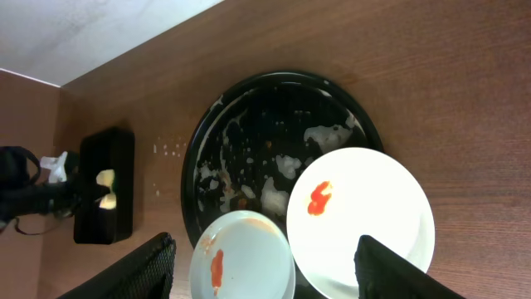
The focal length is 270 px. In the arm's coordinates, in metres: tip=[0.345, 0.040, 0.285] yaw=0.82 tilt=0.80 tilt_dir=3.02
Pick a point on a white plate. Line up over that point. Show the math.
White plate: at (377, 206)
Spot straight below the gripper: (382, 214)
Error right in the picture ≈ -0.006 m
Error up in the picture ≈ 0.009 m
Picture right, in the arm's axes = (cos(yaw), sin(yaw)) = (cos(0.82), sin(0.82)) = (0.682, 0.731)
Picture up, in the arm's axes = (-sin(yaw), cos(yaw)) = (-0.731, 0.682)
Move = error right × picture right + error up × picture up = -0.006 × (0.682, 0.731) + 0.009 × (-0.731, 0.682) = (-0.011, 0.002) m
Goal = tip + move = (0.345, 0.040) + (-0.011, 0.002) = (0.334, 0.042) m
Length of the move = √((-0.011)² + 0.002²) = 0.011 m
Already lined up (within 0.02 m)? 0.011 < 0.02, so yes
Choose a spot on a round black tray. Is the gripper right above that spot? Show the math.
Round black tray: at (251, 129)
Spot straight below the gripper: (382, 214)
Error right in the picture ≈ -0.203 m
Error up in the picture ≈ 0.136 m
Picture right, in the arm's axes = (cos(yaw), sin(yaw)) = (cos(0.82), sin(0.82)) = (0.682, 0.731)
Picture up, in the arm's axes = (-sin(yaw), cos(yaw)) = (-0.731, 0.682)
Move = error right × picture right + error up × picture up = -0.203 × (0.682, 0.731) + 0.136 × (-0.731, 0.682) = (-0.238, -0.056) m
Goal = tip + move = (0.345, 0.040) + (-0.238, -0.056) = (0.107, -0.016) m
Length of the move = √((-0.238)² + (-0.056)²) = 0.244 m
Lined up (within 0.02 m)? 0.244 ≥ 0.02, so no
